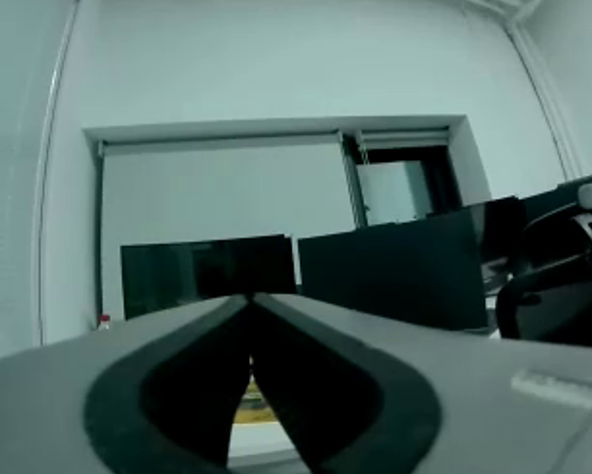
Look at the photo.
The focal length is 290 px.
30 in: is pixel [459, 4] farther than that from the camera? Yes.
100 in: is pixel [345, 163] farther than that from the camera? No.
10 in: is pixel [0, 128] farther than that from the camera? Yes.
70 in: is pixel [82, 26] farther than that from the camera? No.
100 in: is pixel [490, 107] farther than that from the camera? No.
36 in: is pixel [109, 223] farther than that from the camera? Yes.
